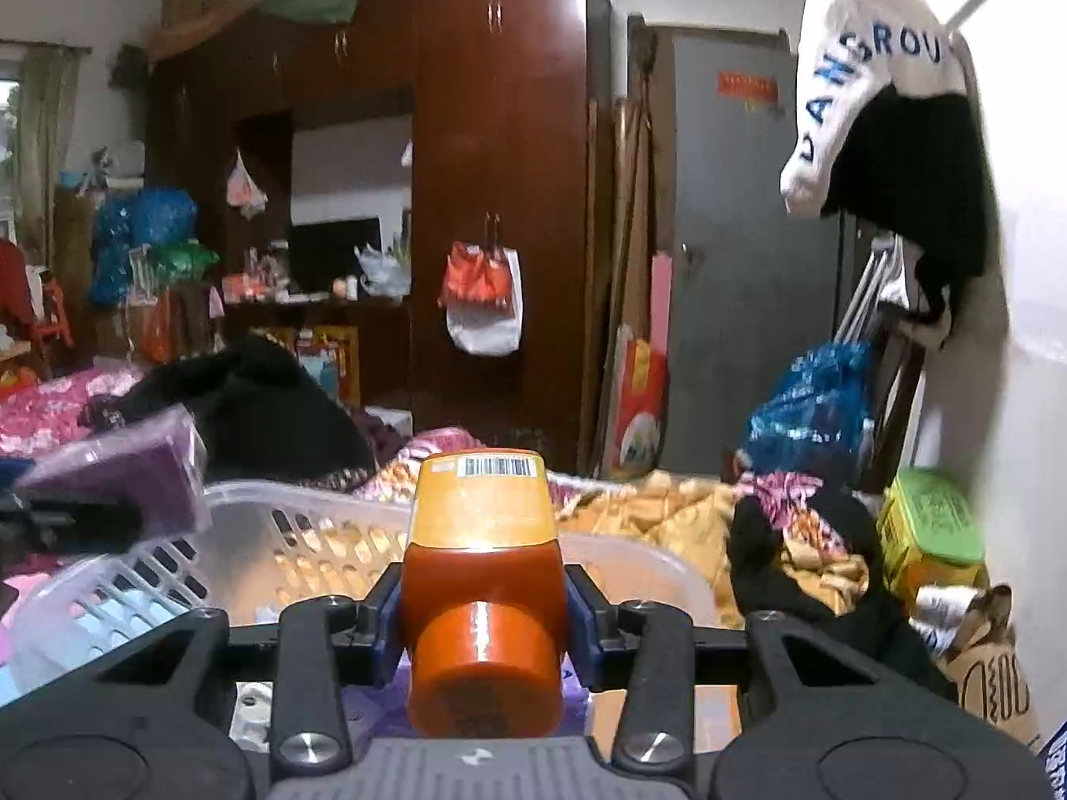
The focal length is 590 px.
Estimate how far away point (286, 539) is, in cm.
32.8
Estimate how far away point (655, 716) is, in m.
0.064
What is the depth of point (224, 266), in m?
2.898
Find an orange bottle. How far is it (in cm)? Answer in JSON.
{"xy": [481, 573], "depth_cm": 11.5}
